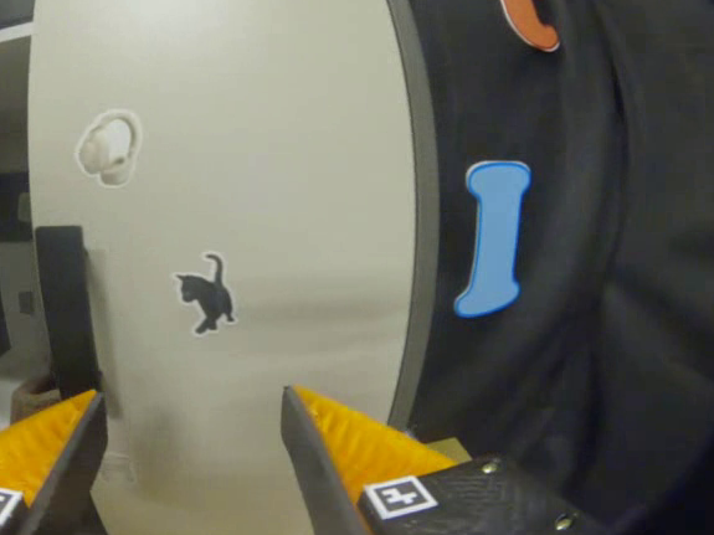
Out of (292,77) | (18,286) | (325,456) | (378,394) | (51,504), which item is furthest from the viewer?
(18,286)

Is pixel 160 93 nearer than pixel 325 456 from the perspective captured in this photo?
No

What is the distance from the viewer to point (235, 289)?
0.235 m

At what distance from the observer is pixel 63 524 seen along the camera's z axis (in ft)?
0.217

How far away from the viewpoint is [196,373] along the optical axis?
24.3 centimetres

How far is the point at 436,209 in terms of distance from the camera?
0.264 meters

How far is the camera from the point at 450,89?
607 mm

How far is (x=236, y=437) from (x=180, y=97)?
271mm

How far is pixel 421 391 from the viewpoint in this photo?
755mm

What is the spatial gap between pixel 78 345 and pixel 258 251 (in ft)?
0.409

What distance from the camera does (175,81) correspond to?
0.195m

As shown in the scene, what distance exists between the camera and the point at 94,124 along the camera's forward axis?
184 mm

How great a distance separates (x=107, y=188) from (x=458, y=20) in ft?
2.284

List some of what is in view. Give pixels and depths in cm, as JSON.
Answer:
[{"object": "black handle", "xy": [66, 309], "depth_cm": 17.2}, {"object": "black cat sticker", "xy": [206, 292], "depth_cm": 23.0}, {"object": "pale round sticker", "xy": [108, 145], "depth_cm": 19.0}]

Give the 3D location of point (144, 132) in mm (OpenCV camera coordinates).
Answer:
(-119, -91, 195)

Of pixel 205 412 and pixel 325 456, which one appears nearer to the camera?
pixel 325 456

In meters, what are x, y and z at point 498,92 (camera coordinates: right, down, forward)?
(0.287, -0.328, 0.636)

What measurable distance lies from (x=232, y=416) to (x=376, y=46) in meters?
0.303
